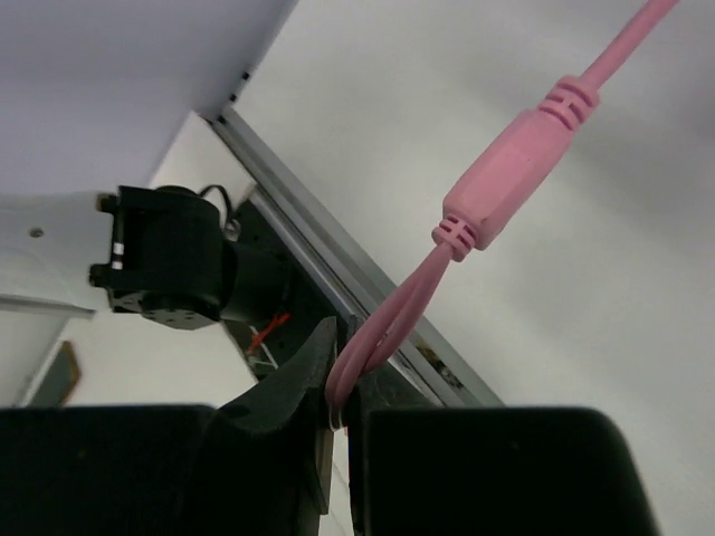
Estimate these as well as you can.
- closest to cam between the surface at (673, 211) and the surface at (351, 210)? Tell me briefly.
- The surface at (673, 211), it seems.
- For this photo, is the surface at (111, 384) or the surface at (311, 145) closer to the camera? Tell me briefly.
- Going with the surface at (311, 145).
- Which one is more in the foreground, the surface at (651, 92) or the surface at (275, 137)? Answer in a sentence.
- The surface at (651, 92) is closest.
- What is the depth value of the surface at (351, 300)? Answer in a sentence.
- Its depth is about 339 mm.
